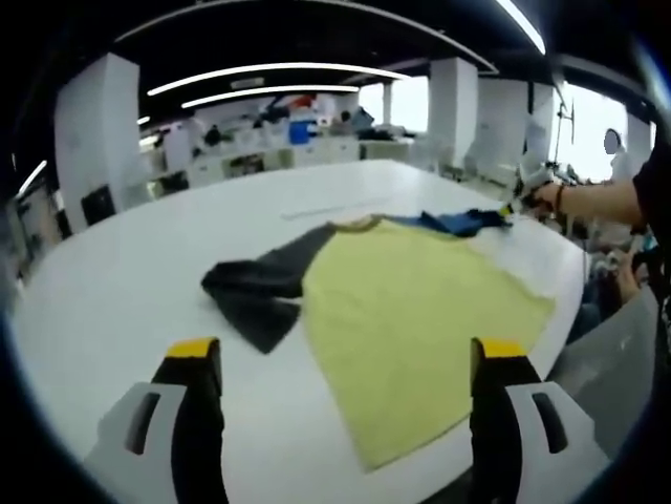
The spot at (383, 120) is at a depth of 5.235 metres.
The spot at (481, 148) lies at a distance from the spot at (256, 184) of about 4.746 metres.
The depth at the spot at (426, 122) is 4.340 metres.
The real-world distance between the spot at (238, 300) and the spot at (426, 122) is approximately 5.425 metres.
The distance from the camera to the spot at (318, 264) is 0.358 metres.
The spot at (481, 148) is at a depth of 3.738 metres.
Between the spot at (256, 184) and the spot at (238, 300), the one that lies farther from the camera is the spot at (256, 184).
